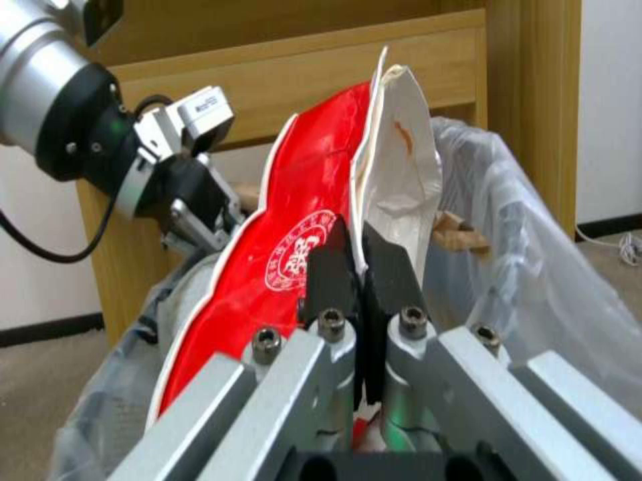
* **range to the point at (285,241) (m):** 0.160
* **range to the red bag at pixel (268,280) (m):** 0.151
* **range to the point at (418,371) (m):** 0.085
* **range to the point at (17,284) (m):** 1.087
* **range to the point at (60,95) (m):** 0.204
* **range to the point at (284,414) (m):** 0.063
